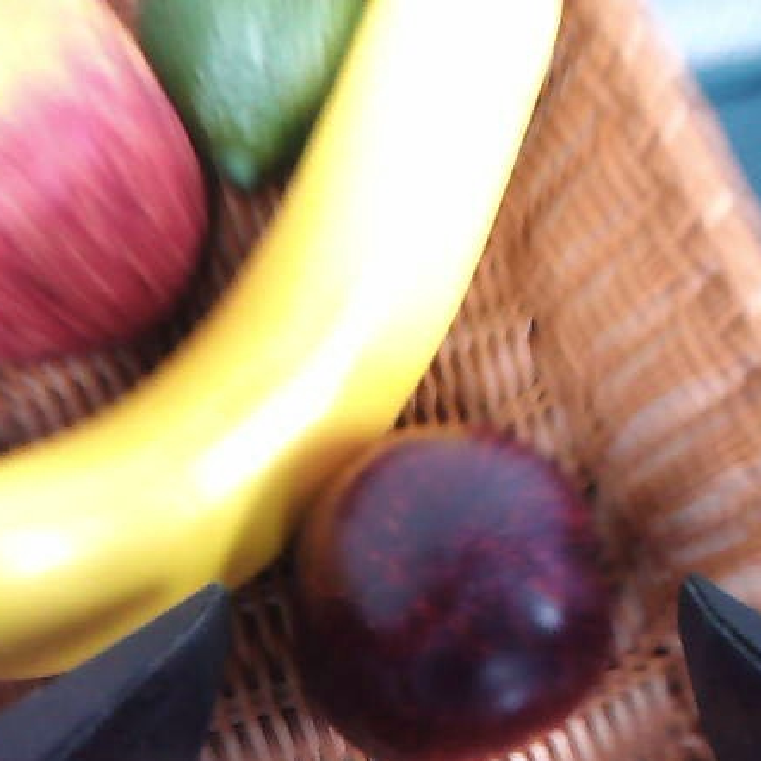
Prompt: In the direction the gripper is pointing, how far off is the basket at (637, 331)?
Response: 6.3cm

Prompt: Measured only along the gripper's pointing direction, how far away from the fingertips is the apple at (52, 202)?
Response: 3.3cm

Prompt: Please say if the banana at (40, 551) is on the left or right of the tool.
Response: Left

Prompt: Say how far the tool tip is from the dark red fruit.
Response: 0.4cm

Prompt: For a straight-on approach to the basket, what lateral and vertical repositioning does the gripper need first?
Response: 3.9cm right / 2.8cm up

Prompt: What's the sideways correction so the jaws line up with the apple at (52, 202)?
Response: 7.0cm left

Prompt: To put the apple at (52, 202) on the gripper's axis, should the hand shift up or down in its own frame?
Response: Up

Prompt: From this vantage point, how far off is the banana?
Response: 12.3cm

